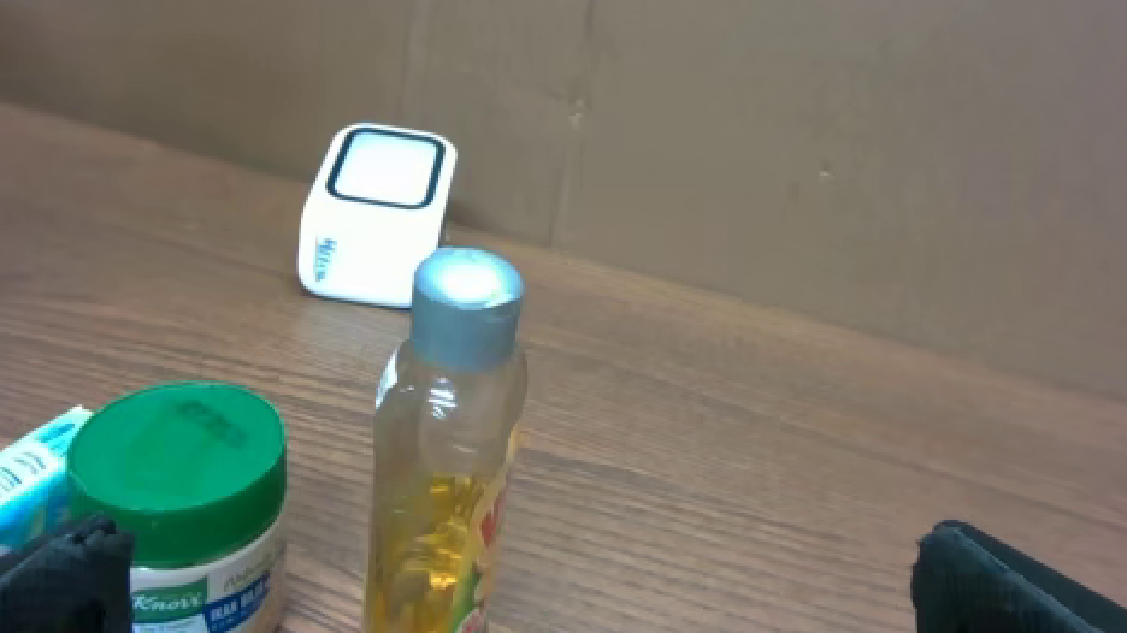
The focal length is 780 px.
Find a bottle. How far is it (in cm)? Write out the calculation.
Pixel: (456, 379)
Edge pixels: (376, 472), (505, 490)
Apparent span = √((505 - 376)² + (490 - 472)²) = 130 px
True span ≈ 3.9 cm
Depth = focal length · true span / apparent span = 780 · 3.9 / 130 = 23.4 cm
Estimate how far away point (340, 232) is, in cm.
50.1
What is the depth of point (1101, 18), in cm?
49.3
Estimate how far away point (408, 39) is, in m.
0.637
